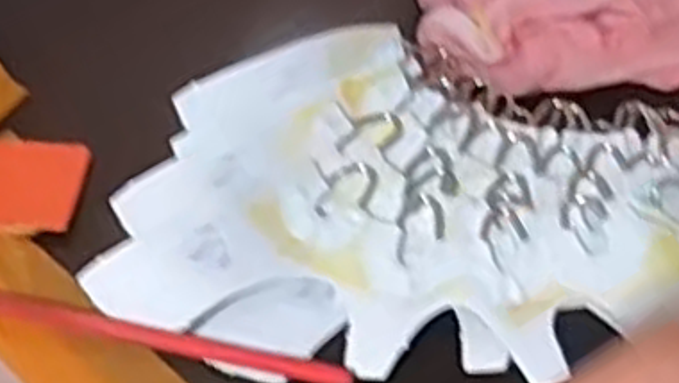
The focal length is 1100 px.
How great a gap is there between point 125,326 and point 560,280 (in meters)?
0.162

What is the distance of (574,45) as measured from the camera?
1.576 ft

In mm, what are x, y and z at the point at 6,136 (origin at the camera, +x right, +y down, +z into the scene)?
(-144, -24, 477)

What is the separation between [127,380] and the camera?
1.292 ft

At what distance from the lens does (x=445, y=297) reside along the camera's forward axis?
403 mm

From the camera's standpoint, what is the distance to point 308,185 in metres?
0.426

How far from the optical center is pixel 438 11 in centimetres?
48.6

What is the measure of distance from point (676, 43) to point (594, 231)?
114 millimetres

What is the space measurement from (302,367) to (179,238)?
0.067 metres

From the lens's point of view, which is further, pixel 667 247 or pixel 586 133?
pixel 586 133

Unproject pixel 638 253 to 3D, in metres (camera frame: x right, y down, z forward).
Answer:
(0.108, 0.022, 0.396)

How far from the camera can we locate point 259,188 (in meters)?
0.425

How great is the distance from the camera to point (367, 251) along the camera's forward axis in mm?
412

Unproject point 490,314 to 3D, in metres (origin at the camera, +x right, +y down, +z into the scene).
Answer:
(0.055, 0.044, 0.398)

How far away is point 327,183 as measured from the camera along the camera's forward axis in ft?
1.410

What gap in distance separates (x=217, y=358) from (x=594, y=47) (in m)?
0.214

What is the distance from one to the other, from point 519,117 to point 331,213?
9.6 cm

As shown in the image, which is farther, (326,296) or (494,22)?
(494,22)

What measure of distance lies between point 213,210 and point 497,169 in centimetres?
11.2

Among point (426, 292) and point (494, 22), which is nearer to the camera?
point (426, 292)

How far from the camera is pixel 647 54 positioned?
18.67 inches
